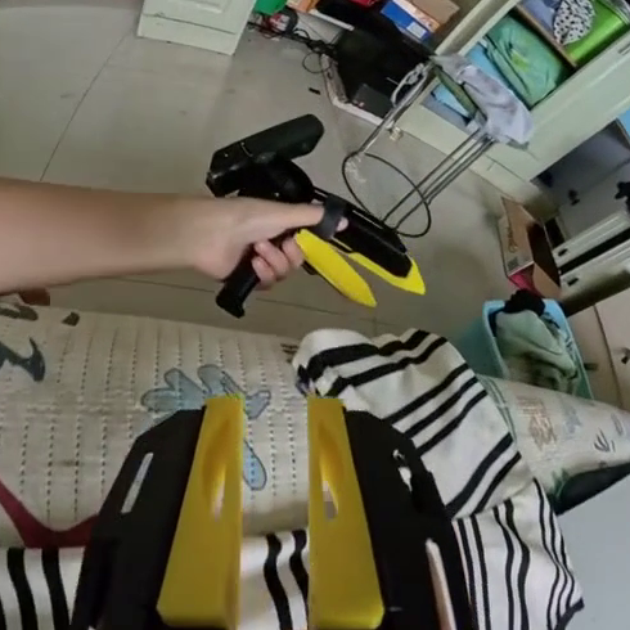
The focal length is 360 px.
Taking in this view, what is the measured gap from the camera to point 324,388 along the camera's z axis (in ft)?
0.805

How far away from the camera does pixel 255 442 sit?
0.204m

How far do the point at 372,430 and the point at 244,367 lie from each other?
0.151m

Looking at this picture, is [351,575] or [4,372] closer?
[351,575]

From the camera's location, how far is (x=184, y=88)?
1124mm

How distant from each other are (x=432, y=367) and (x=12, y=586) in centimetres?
34.8

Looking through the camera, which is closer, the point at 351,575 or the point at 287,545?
the point at 351,575

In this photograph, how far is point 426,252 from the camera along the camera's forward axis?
4.217ft

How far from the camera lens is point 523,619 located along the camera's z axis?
23.4 centimetres

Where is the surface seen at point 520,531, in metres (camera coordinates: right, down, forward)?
(0.204, 0.191, 0.273)

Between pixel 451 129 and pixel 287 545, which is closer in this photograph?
pixel 287 545

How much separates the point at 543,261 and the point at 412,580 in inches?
71.34

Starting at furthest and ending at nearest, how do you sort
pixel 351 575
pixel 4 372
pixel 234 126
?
pixel 234 126, pixel 4 372, pixel 351 575

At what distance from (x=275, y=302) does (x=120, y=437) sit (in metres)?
0.723

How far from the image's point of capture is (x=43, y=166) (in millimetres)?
752

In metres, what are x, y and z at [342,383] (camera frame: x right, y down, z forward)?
(0.020, 0.048, 0.253)

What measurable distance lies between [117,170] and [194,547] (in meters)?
1.021

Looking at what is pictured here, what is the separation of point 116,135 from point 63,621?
3.696 feet

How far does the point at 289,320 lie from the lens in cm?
88.0

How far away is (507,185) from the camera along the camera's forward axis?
6.410 ft

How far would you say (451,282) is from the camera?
1.287 metres

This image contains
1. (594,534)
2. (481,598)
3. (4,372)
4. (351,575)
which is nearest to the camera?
(351,575)

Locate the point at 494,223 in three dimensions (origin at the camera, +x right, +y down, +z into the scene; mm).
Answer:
(892, -493, 1724)
